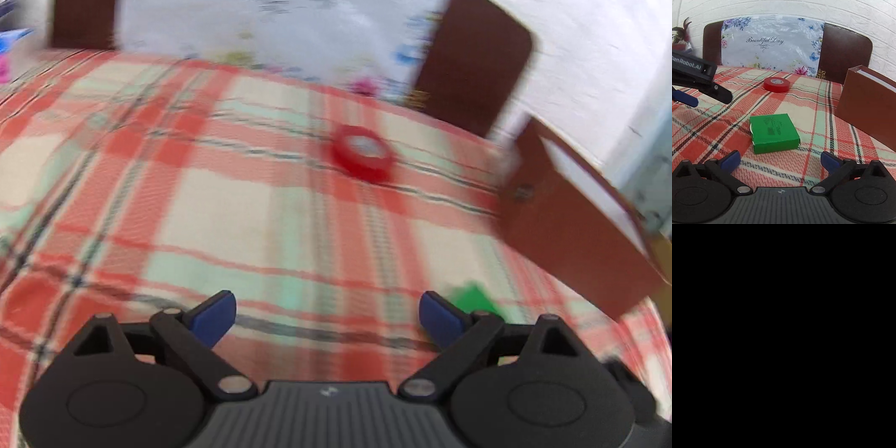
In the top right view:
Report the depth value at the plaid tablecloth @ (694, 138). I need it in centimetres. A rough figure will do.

15 cm

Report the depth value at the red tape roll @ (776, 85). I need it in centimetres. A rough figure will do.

32 cm

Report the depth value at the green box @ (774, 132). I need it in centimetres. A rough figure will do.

16 cm

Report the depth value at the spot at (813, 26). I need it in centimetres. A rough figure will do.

41 cm

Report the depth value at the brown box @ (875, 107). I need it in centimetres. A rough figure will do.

19 cm

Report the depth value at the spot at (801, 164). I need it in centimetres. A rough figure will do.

15 cm

